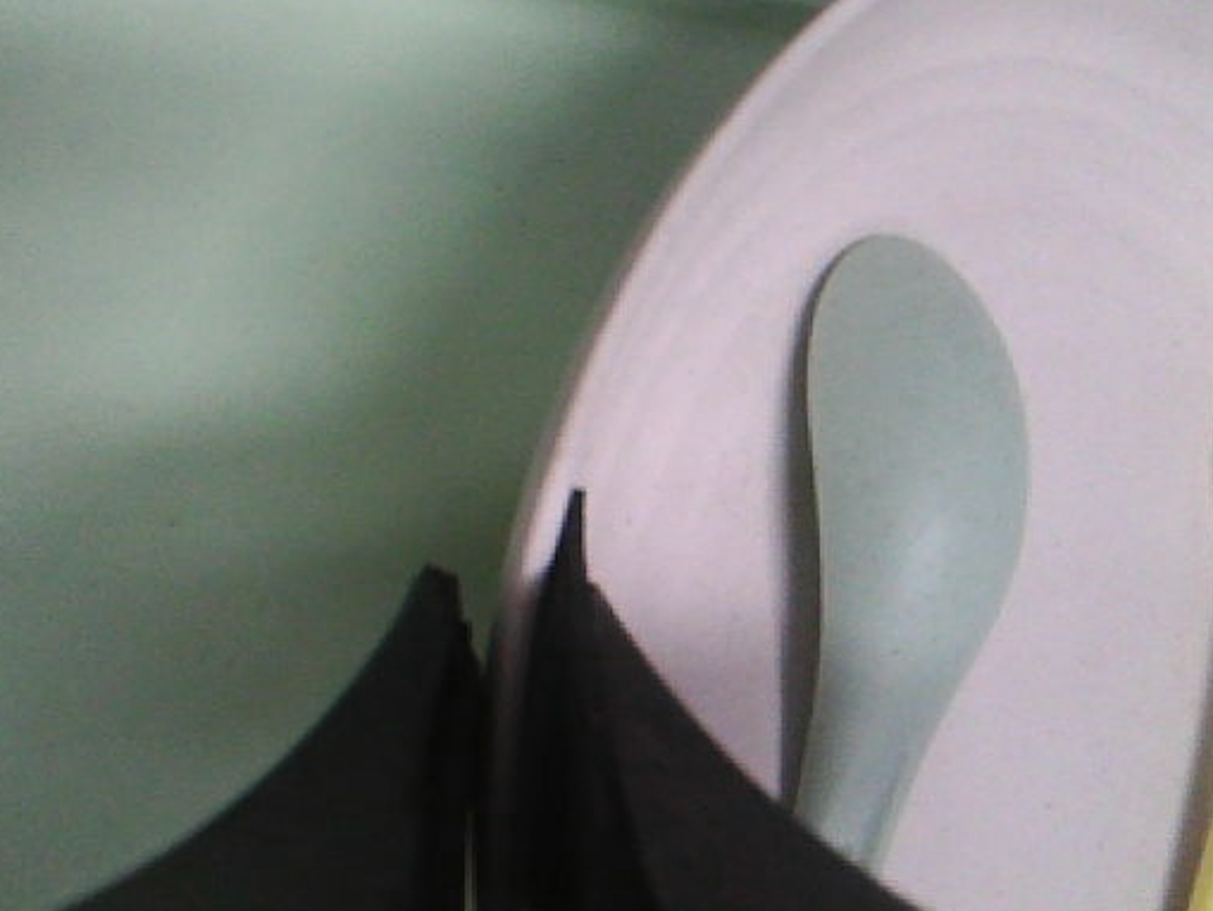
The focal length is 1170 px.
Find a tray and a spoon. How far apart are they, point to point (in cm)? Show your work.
Tray: pixel (196, 213), depth ≈ 17.0 cm
Spoon: pixel (916, 416), depth ≈ 18.9 cm
Offset in the image plane ≈ 11.5 cm
Depth offset = 18.9 − 17.0 = 1.9 cm
Straight-line distance = √(offset in the image plane² + depth offset²) = √(11.5² + 1.9²) = 11.7 cm
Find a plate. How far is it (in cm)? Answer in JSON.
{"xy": [1037, 98], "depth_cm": 18.8}
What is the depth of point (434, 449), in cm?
18.7
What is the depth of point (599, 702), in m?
0.093
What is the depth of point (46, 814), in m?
0.149
